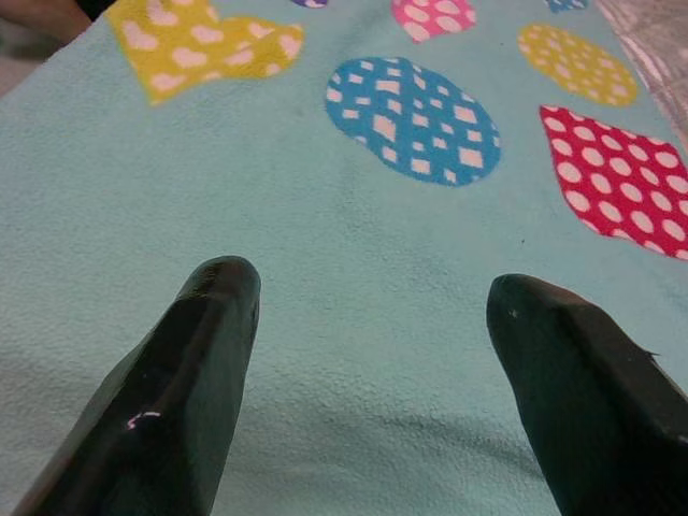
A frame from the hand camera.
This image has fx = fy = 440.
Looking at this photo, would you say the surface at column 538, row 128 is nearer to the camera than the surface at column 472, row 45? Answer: yes
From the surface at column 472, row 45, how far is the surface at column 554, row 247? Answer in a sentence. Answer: My estimate is 228 mm.
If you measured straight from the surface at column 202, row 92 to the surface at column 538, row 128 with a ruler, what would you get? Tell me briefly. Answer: Straight line: 248 mm.
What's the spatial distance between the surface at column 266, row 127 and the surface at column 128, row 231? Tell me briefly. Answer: Roughly 100 mm.
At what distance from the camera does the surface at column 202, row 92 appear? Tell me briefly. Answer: Roughly 246 mm.
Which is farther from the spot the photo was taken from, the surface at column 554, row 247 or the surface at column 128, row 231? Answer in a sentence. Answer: The surface at column 554, row 247 is deeper.
